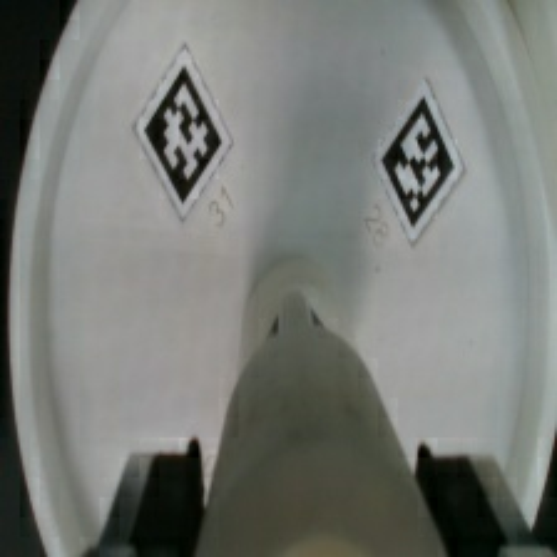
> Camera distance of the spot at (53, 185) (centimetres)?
approximately 14.6 centimeters
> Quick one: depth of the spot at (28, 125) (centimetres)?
approximately 14.5 centimeters
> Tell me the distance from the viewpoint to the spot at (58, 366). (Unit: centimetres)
approximately 15.5 centimeters
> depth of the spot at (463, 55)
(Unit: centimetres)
approximately 14.7 centimeters
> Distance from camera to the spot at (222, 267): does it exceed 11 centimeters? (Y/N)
Y
